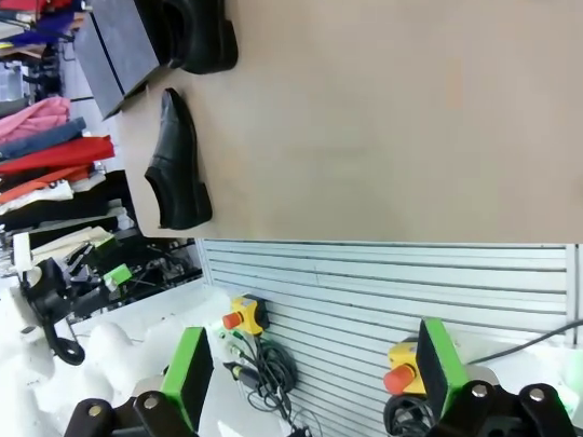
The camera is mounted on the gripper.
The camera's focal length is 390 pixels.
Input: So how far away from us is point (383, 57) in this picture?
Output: 14.9 inches
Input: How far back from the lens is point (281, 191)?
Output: 22.3 inches
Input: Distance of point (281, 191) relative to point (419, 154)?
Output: 9.4 inches
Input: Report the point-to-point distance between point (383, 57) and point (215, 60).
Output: 10.7 inches
